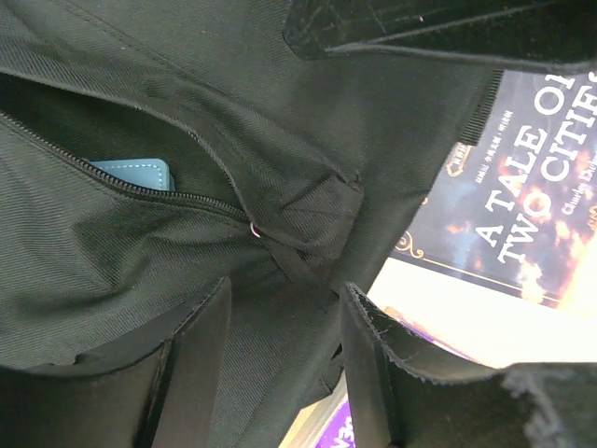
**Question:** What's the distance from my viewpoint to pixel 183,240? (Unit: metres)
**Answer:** 0.161 metres.

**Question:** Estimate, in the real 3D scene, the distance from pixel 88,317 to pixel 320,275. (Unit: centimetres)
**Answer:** 10.3 centimetres.

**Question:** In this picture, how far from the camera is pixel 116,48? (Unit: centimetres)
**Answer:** 16.3 centimetres.

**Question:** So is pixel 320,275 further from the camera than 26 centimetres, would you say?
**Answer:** No.

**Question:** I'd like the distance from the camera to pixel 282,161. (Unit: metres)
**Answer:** 0.171 metres.

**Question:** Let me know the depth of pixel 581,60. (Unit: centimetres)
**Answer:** 7.1 centimetres.

